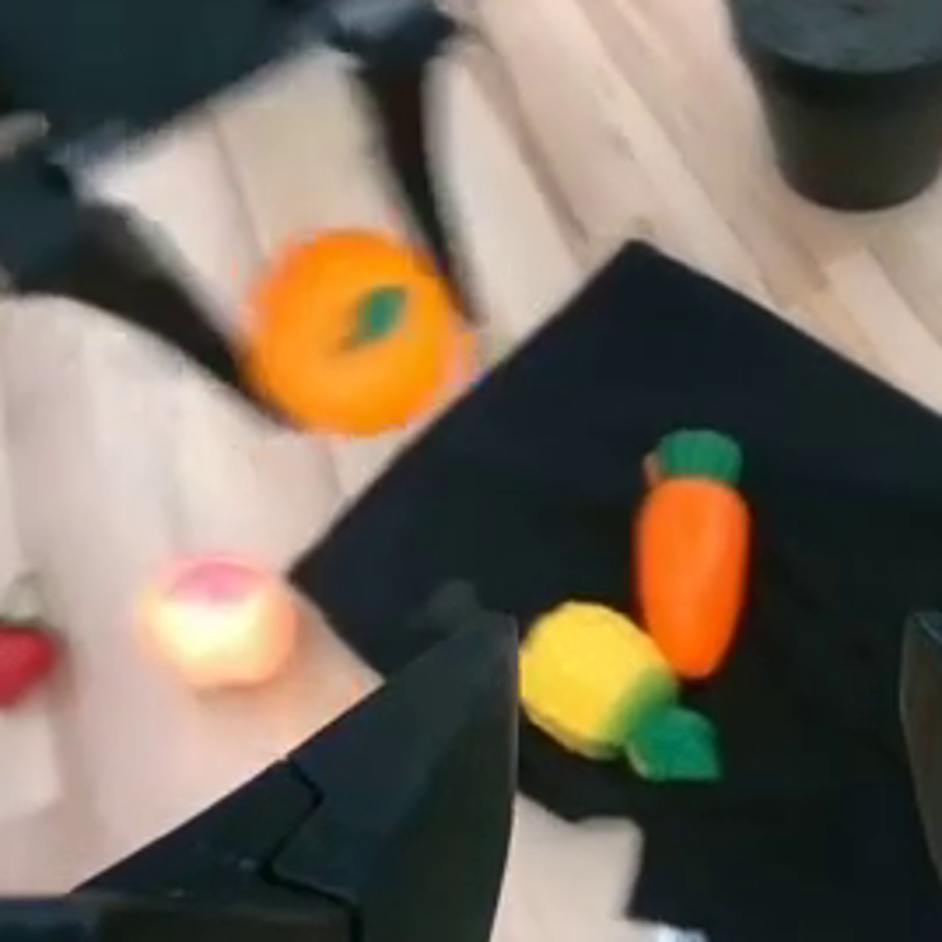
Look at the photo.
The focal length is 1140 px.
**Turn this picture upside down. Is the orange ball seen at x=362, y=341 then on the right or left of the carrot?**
right

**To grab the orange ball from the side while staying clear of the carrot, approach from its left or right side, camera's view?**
left

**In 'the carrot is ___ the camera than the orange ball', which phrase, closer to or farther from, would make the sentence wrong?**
closer to

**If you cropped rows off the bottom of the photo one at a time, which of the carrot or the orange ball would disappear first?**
the carrot

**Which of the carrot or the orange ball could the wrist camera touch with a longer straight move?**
the carrot

